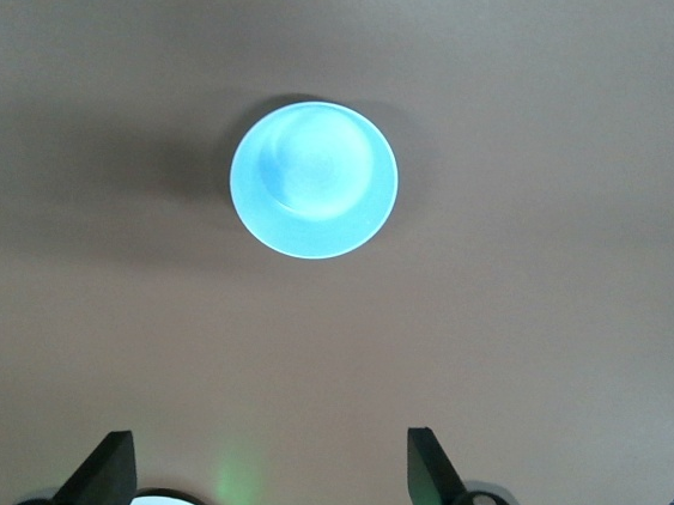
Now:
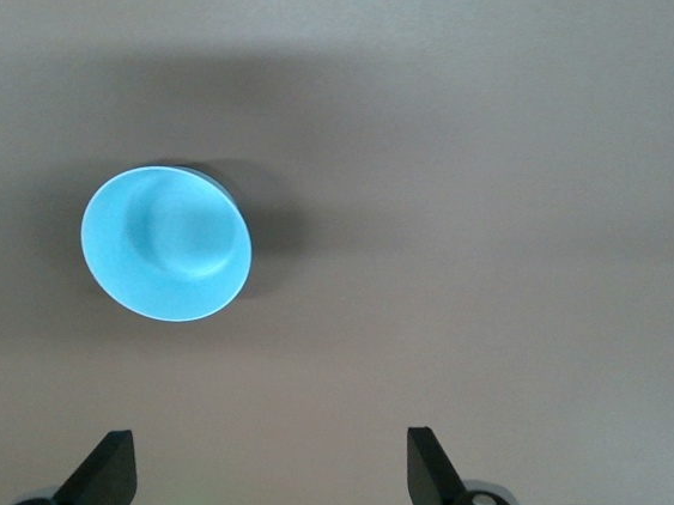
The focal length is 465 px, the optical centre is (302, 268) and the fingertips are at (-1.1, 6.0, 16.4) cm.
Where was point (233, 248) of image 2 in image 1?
[362, 193]
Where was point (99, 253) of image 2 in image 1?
[239, 180]
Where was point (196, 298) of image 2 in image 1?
[322, 238]
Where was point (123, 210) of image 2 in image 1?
[263, 141]
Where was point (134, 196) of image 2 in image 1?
[276, 129]
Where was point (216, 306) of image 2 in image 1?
[345, 248]
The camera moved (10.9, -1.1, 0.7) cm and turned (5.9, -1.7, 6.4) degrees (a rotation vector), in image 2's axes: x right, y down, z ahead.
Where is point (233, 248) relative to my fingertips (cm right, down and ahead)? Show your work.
Same point in image 1: (362, 193)
Lens distortion: small
Without the rotation = (362, 193) rotated by (-5.9, 1.7, -6.4) degrees = (369, 234)
Parallax in x = 369 − 233 = 136 px
Pixels from centre = 369 − 302 = 67 px
Depth = (focal length × move right − pixels from centre × move ahead) ÷ parallax = (465 × 10.9 − 67 × 0.7) ÷ 136 = (5068.5 − 46.9) ÷ 136 = 5021.6 ÷ 136 = 36.9 cm
Right of the camera = (x − centre x) × depth ÷ focal length = (233 − 302) × 36.9 ÷ 465 = -5.5 cm
Down from the camera = (y − centre y) × depth ÷ focal length = (248 − 268) × 36.9 ÷ 465 = -1.6 cm
From the fingertips = (right, down, depth) − fingertips = (-5.5, -1.6, 36.9) − (-1.1, 6.0, 16.4) = (-4.4, -7.6, 20.5) cm
Is that point where the fingertips would close? no
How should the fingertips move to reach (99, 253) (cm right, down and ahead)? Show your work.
Same point in image 1: (239, 180)
Lens distortion: small
Without the rotation = (239, 180) rotated by (-5.9, 1.7, -6.4) degrees = (247, 236)
Parallax in x = 247 − 99 = 148 px
Pixels from centre = 247 − 302 = -55 px
Depth = (focal length × move right − pixels from centre × move ahead) ÷ parallax = (465 × 10.9 − (-55) × 0.7) ÷ 148 = (5068.5 − (-38.5)) ÷ 148 = 5107 ÷ 148 = 34.5 cm
Right of the camera = (x − centre x) × depth ÷ focal length = (99 − 302) × 34.5 ÷ 465 = -15.1 cm
Down from the camera = (y − centre y) × depth ÷ focal length = (253 − 268) × 34.5 ÷ 465 = -1.1 cm
From the fingertips = (right, down, depth) − fingertips = (-15.1, -1.1, 34.5) − (-1.1, 6.0, 16.4) = (-14.0, -7.1, 18.1) cm
Is that point where the fingertips would close? no
